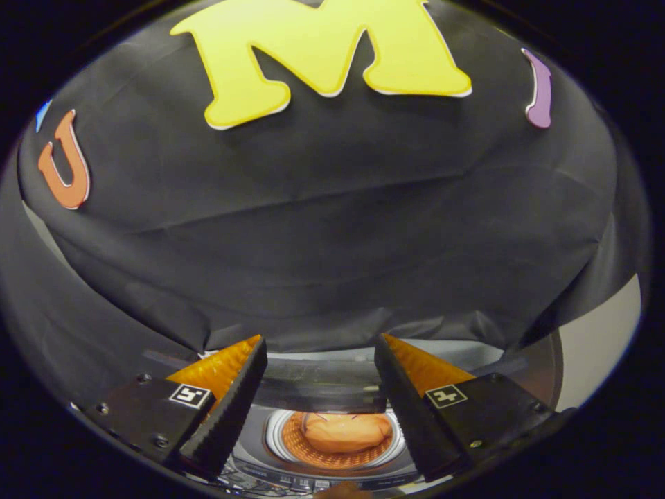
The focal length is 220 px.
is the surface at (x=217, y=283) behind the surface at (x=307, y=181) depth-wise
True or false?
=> True
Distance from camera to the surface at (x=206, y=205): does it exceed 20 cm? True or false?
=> True
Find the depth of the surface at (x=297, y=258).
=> 52.4 cm
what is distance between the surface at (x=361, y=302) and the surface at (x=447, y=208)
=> 50.6 cm
